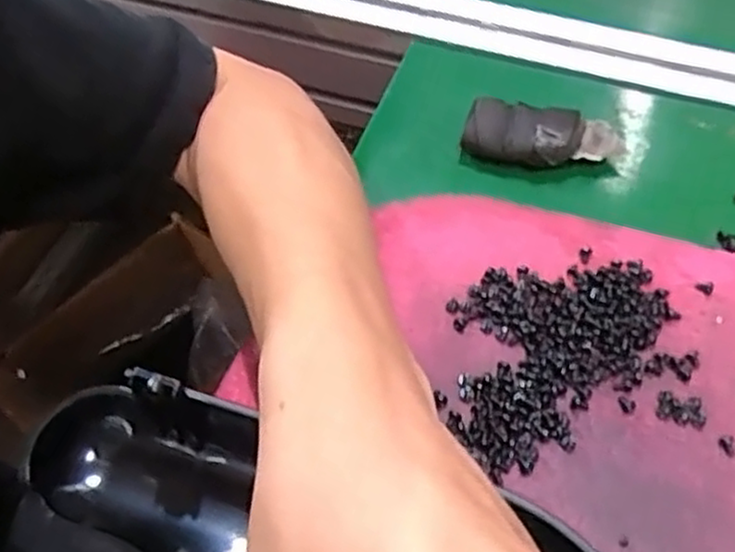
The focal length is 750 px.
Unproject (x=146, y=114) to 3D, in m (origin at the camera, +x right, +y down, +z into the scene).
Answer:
(-0.093, -0.068, 0.314)

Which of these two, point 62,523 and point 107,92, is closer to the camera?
point 62,523

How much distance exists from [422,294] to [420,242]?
2.6cm

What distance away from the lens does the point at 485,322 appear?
29.3 cm

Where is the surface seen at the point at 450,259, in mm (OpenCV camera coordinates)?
(34, -7, 310)

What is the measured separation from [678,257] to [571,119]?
8.2cm

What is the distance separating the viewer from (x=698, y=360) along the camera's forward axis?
0.283 metres

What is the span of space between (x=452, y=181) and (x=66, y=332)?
0.876 metres

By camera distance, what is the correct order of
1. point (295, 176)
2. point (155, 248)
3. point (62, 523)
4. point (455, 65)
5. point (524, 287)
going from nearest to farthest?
point (62, 523) < point (295, 176) < point (524, 287) < point (455, 65) < point (155, 248)

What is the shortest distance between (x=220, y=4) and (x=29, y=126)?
0.189m

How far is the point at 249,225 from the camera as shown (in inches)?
10.14

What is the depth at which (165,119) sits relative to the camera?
321 mm

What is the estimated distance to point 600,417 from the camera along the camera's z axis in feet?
0.896

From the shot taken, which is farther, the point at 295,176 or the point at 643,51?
the point at 643,51

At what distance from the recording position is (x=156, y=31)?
0.332 m

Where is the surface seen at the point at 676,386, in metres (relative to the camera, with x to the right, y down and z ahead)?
(0.115, 0.041, 0.278)

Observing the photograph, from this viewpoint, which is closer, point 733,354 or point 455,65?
point 733,354

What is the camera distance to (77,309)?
1.077 metres

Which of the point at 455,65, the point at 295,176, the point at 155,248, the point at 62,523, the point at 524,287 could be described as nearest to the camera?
the point at 62,523

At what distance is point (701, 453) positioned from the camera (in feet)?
0.868

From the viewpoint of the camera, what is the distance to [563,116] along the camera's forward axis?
1.129ft

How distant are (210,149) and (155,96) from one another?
37mm

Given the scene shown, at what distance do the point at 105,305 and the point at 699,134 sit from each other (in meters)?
0.895
